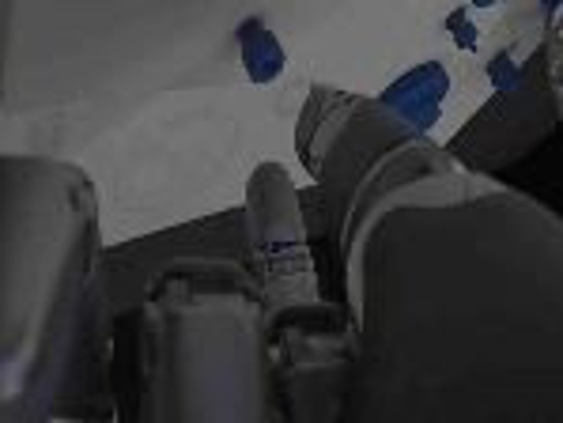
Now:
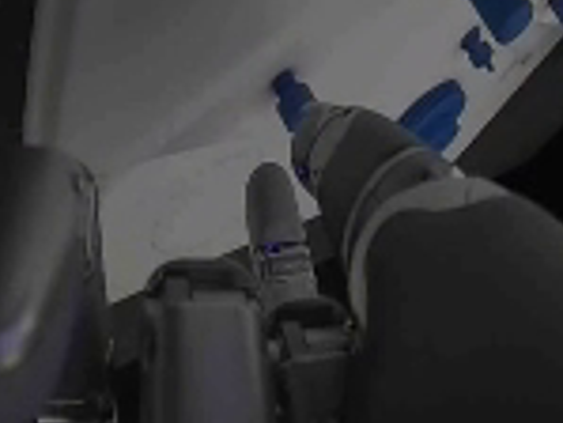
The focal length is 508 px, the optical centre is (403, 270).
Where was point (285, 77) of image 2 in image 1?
[251, 24]
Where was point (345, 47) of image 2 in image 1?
[318, 2]
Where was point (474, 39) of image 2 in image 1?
[459, 19]
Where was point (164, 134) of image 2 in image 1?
[122, 71]
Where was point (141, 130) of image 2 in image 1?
[97, 63]
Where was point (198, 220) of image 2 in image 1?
[161, 174]
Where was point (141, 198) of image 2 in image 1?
[102, 146]
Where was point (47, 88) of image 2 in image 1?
[2, 10]
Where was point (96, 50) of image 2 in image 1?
out of view
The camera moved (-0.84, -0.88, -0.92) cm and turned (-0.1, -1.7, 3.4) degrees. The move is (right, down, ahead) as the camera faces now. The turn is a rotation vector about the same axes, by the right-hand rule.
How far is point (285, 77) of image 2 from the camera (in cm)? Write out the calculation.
Same point in image 1: (251, 24)
Lens distortion: too large to triangulate
Depth by eye ~ 16.2 cm
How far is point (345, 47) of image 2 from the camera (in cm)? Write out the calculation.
Same point in image 1: (318, 2)
Lens distortion: too large to triangulate
Depth by eye ~ 17.6 cm
